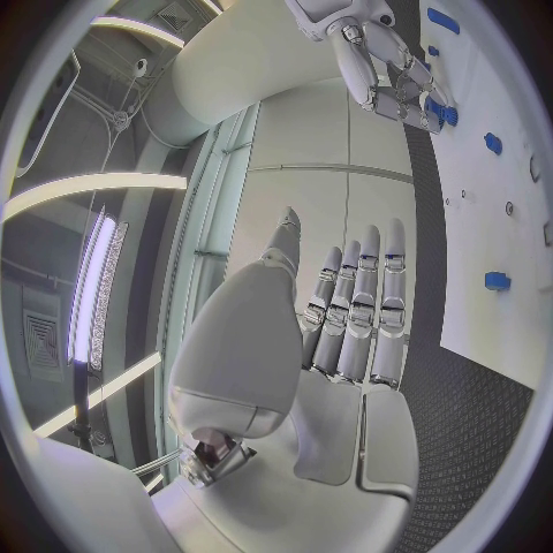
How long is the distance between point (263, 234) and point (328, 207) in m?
0.51

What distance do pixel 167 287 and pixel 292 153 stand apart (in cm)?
169.7

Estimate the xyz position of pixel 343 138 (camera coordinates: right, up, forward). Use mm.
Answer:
(519, 904, 998)

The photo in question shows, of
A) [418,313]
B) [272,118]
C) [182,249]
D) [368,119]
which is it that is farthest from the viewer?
[182,249]

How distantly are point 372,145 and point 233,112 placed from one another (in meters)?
1.39

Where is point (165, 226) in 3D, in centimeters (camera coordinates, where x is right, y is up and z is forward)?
(-139.2, 51.7, 156.7)

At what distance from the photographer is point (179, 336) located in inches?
66.74

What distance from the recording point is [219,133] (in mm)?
1909

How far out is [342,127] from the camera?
100.4cm

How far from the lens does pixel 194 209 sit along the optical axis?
178.6cm

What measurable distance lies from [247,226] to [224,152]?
1610 millimetres

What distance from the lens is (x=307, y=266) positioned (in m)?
1.03

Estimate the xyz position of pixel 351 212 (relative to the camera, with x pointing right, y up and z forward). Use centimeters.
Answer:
(49.1, 36.1, 95.2)

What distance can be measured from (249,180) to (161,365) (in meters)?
2.02

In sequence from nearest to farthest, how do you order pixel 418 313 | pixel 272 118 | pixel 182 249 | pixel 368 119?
pixel 418 313 < pixel 368 119 < pixel 272 118 < pixel 182 249

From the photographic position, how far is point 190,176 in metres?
1.60

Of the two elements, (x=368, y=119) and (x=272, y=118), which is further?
(x=272, y=118)

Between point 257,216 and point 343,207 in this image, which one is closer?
point 343,207

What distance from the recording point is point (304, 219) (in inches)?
41.88

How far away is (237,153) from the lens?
1951mm

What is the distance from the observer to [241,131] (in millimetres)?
1991

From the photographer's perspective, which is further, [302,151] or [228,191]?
[228,191]

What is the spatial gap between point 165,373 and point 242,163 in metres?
2.44
